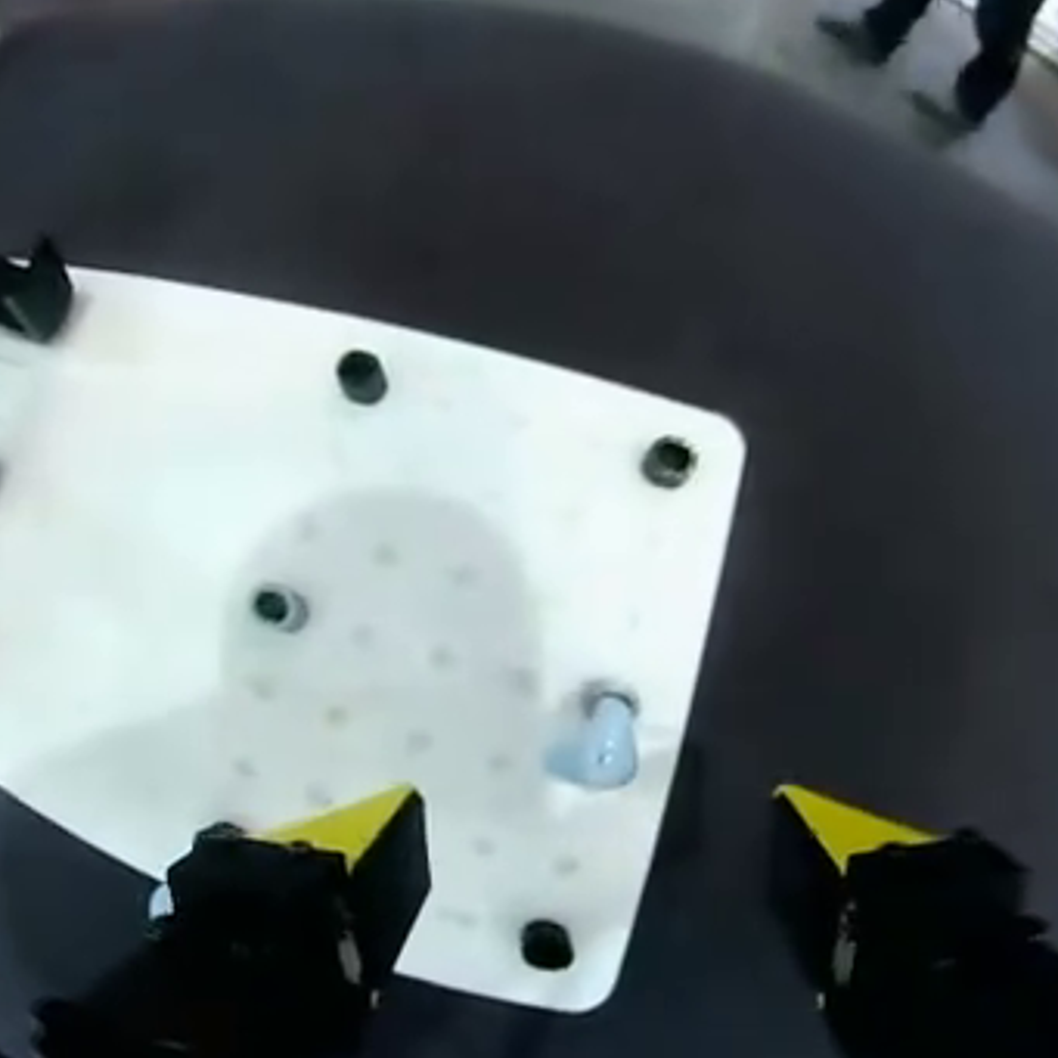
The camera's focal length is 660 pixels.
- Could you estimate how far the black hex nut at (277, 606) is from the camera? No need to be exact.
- About 5 inches.
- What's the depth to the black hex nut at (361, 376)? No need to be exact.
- Its depth is about 6 inches.
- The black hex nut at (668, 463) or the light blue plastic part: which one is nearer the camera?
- The light blue plastic part is nearer.
